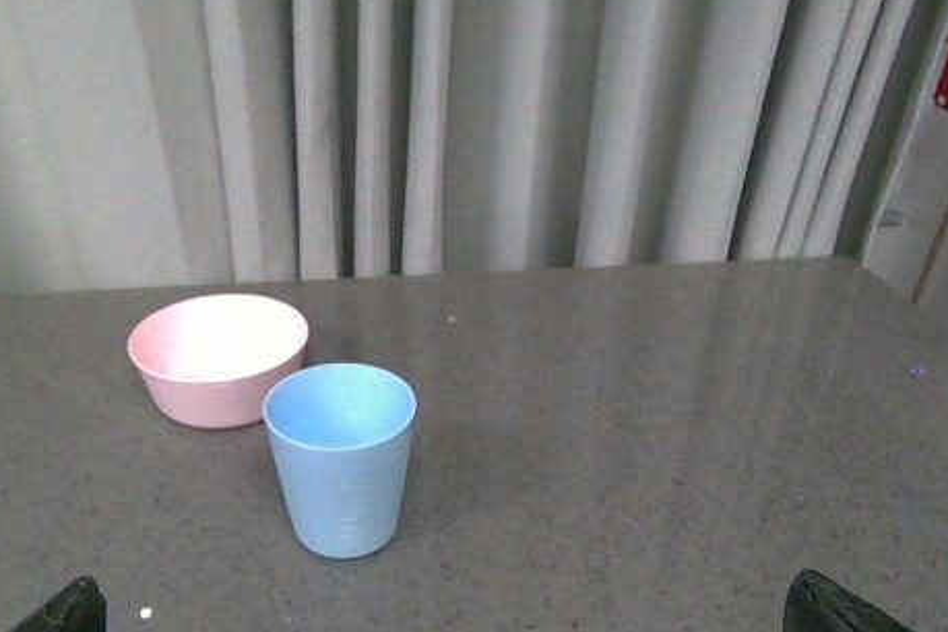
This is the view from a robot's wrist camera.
1. In the real world, how wide is the blue cup at pixel (339, 422)? No need to be exact. Reply in plain English.
From the image, the width of the blue cup at pixel (339, 422) is estimated at 0.06 m.
2. Find the true width of the pink bowl at pixel (211, 356). No need to be exact. Reply in plain English.
The pink bowl at pixel (211, 356) measures 0.11 m across.
3. Estimate the distance that separates the pink bowl at pixel (211, 356) and the blue cup at pixel (339, 422). No need to be exact. Reply in plain English.
The direct distance between the pink bowl at pixel (211, 356) and the blue cup at pixel (339, 422) works out to 0.18 m.
4. How far back from the lens is the blue cup at pixel (339, 422)? No need to be exact. Reply in plain English.
By my estimate, the blue cup at pixel (339, 422) is 0.45 m from the camera.
5. How long is the blue cup at pixel (339, 422) physically? No need to be exact. Reply in plain English.
The longest visible dimension of the blue cup at pixel (339, 422) is 0.10 m.
6. Depth to the pink bowl at pixel (211, 356), please. No need to be exact. Reply in plain English.
Along the camera's viewing axis, the pink bowl at pixel (211, 356) is 0.60 m out.
